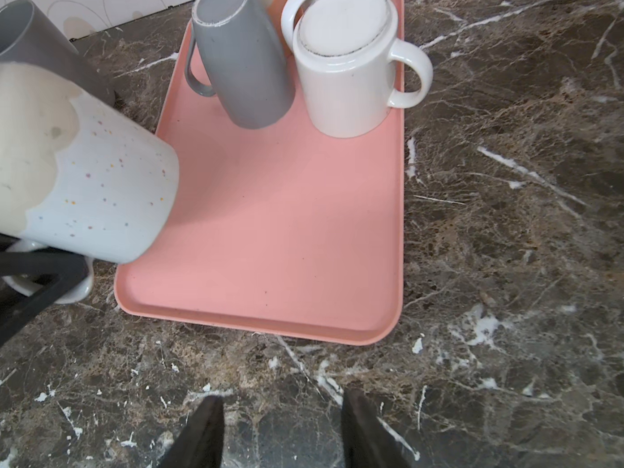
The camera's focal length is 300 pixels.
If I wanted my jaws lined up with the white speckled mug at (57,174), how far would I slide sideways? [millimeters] 111 millimeters left
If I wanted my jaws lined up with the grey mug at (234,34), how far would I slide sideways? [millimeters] 36 millimeters left
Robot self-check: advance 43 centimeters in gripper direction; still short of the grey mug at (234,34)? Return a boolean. false
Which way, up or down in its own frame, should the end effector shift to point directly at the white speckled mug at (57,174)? up
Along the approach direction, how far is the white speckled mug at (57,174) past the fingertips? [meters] 0.088 meters
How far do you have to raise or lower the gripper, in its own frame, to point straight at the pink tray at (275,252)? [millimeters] 48 millimeters down
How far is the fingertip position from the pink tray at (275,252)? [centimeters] 18.5 centimeters
